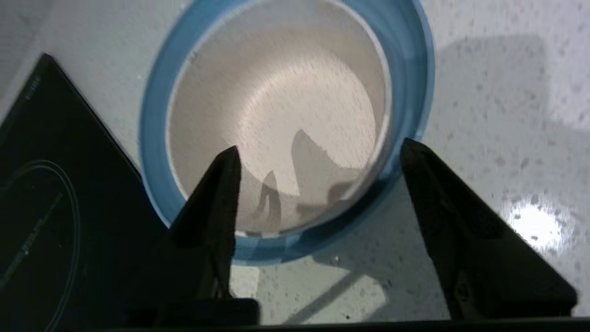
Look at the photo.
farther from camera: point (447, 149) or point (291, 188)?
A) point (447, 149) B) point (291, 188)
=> B) point (291, 188)
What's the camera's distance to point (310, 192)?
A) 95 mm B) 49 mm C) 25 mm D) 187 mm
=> D) 187 mm
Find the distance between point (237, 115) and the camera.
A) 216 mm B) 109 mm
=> A) 216 mm
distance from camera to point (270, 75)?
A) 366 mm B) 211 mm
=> B) 211 mm
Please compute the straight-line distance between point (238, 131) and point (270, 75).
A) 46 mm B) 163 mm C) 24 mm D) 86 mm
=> A) 46 mm
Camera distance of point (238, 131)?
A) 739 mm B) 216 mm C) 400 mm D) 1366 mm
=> B) 216 mm
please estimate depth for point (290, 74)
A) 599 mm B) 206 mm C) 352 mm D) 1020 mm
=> B) 206 mm
